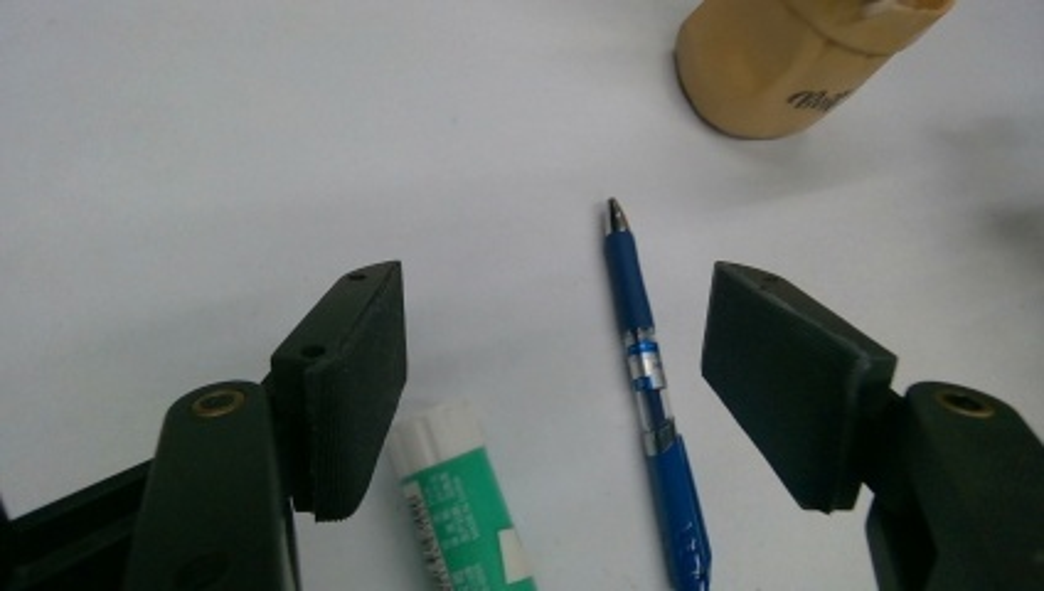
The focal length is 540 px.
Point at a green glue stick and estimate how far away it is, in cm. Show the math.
Location: (473, 552)
Opposite edges: (415, 523), (499, 493)
Size in the image = √((499 − 415)² + (523 − 493)²) = 89 px
Physical size ≈ 2.2 cm
Depth = focal length × physical size / size in the image = 540 × 2.2 / 89 = 13.3 cm
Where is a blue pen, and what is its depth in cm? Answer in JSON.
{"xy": [683, 533], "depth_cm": 16.8}
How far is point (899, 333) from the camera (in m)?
0.246
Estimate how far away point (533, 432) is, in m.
0.174
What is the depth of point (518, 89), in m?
0.225
